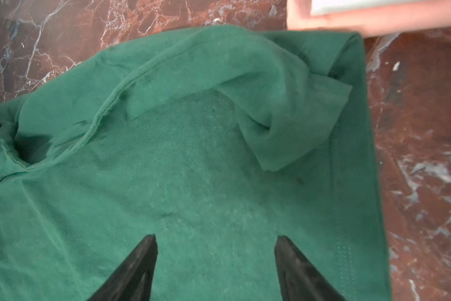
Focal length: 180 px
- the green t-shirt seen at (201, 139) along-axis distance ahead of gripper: 3.4 in.
